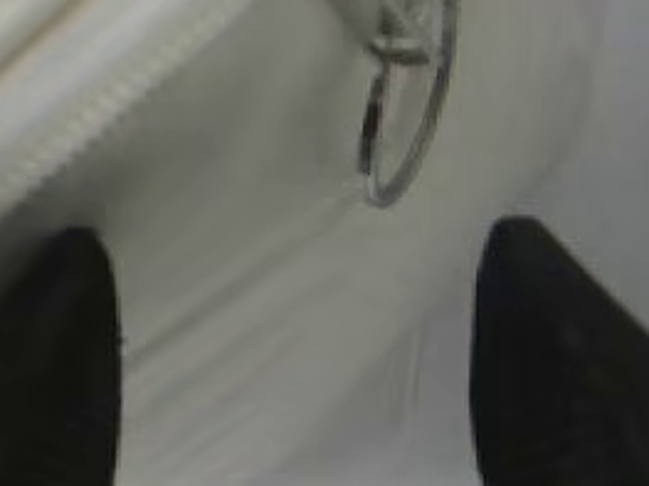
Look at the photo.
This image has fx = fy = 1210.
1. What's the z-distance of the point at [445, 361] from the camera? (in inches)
Roughly 7.5 in.
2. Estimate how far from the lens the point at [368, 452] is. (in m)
Roughly 0.189 m.
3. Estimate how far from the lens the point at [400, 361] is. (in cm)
Estimated at 19.4 cm.
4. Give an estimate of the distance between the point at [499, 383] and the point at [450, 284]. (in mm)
Around 85 mm.
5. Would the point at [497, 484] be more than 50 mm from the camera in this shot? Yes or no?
Yes
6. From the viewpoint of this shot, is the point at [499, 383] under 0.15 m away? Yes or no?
Yes
